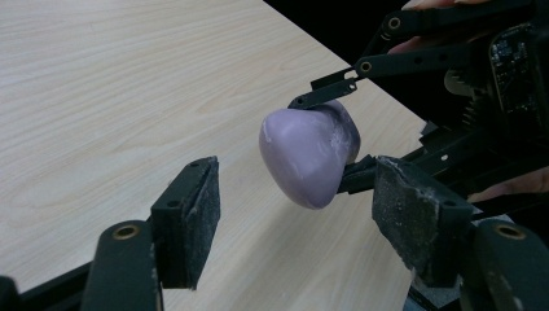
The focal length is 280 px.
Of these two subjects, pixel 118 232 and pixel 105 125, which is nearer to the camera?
pixel 118 232

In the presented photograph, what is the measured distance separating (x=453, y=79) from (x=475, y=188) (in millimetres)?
61

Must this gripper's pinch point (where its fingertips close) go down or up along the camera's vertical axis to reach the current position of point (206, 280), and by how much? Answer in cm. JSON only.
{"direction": "down", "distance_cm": 7.9}

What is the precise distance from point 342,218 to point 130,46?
292 mm

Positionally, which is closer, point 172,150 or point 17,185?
point 17,185

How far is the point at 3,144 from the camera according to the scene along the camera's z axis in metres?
0.202

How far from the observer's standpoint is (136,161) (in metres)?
0.230

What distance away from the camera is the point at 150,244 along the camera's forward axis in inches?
2.44

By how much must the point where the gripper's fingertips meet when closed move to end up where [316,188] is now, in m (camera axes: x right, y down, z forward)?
(0.009, 0.007, 0.013)

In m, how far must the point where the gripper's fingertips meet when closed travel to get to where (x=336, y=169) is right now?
0.027

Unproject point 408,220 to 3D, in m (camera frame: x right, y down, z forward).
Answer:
(0.038, 0.019, 0.080)

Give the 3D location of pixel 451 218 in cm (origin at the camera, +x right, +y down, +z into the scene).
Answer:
(4.2, 1.5, 6.7)

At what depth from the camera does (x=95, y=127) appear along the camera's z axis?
23.5 centimetres

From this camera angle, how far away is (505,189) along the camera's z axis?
0.152 metres

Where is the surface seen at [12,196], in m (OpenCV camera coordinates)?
(-0.174, 0.027, 0.185)

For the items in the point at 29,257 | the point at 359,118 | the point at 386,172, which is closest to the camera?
the point at 386,172

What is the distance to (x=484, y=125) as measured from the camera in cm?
13.1

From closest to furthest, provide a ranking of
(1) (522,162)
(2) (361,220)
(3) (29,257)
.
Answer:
(1) (522,162) < (3) (29,257) < (2) (361,220)

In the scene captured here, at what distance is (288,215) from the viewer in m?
0.250

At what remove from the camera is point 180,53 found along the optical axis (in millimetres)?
331

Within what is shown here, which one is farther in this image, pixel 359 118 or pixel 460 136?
pixel 359 118

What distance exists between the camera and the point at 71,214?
0.624 feet

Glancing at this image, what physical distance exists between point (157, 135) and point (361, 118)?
0.259 metres

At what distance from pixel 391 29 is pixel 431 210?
97mm

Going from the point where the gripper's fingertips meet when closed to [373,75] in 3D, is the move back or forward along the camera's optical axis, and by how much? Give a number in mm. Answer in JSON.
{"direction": "forward", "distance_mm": 25}

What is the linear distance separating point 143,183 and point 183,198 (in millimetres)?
168

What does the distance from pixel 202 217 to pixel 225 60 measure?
308mm
